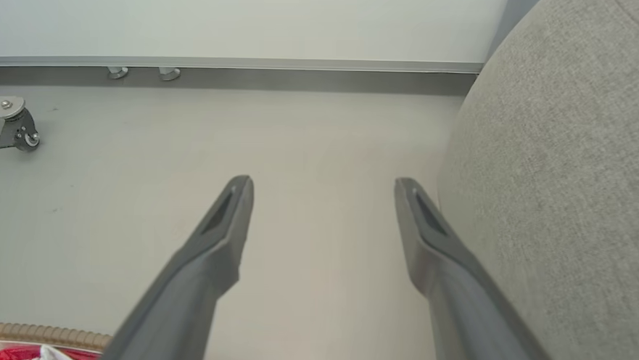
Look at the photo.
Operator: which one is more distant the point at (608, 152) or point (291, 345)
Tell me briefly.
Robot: Point (291, 345) is further.
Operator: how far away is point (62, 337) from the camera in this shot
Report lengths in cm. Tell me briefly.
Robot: 25.5 cm or so.
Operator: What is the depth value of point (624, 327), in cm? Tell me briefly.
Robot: Looks like 13.5 cm.
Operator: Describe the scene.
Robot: Two dark grey gripper fingers reach out over a plain, pale floor. A rounded object covered in grey fabric fills the right side, and a white panel runs across the top. A caster wheel is at the left edge, and something red and white sits inside a tan rim in the bottom left corner.
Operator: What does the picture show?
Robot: It shows an open gripper above a pale floor, with a grey fabric-covered object on the right and a white panel at the back.
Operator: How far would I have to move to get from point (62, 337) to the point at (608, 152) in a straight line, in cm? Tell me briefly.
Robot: approx 36.0 cm
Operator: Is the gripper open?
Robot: Yes, its two fingers are spread apart.
